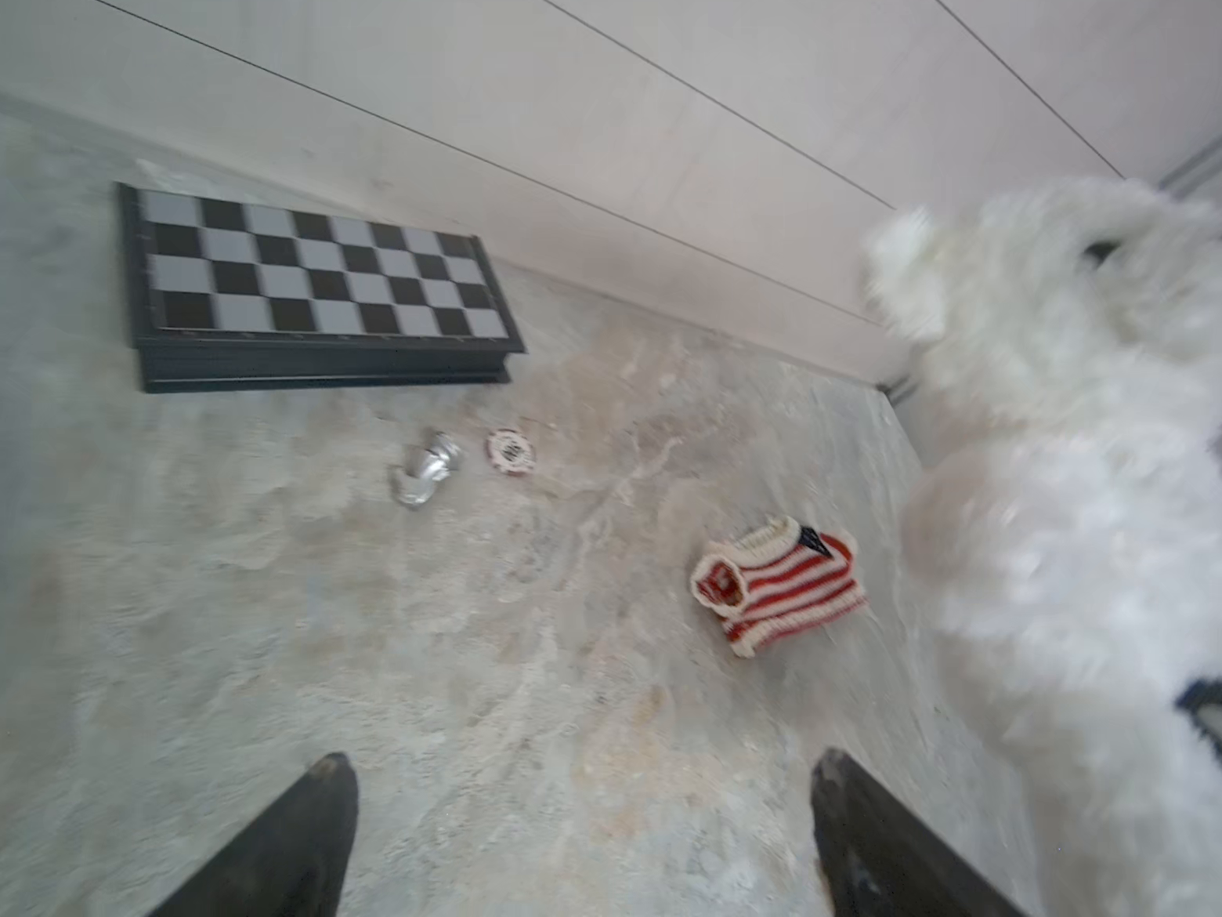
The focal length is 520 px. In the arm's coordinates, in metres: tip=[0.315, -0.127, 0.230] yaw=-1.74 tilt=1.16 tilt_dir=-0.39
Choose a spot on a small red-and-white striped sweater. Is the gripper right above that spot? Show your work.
Small red-and-white striped sweater: pixel (779, 582)
Where the gripper would land: (365, 860)
Offset right in the picture ≈ 0.296 m
Offset up in the picture ≈ 0.185 m
Picture right, in the arm's axes = (cos(yaw), sin(yaw)) = (cos(-1.74), sin(-1.74)) = (-0.168, -0.986)
Picture up, in the arm's axes = (-sin(yaw), cos(yaw)) = (0.986, -0.168)
Move = offset right * picture right + offset up * picture up = 0.296 * (-0.168, -0.986) + 0.185 * (0.986, -0.168) = (0.133, -0.323) m
Goal = tip + move = (0.315, -0.127) + (0.133, -0.323) = (0.448, -0.450) m
Length of the move = sqrt(0.133^2 + (-0.323)^2) = 0.349 m
Lined up (within 0.02 m)? 0.349 >= 0.02, so no
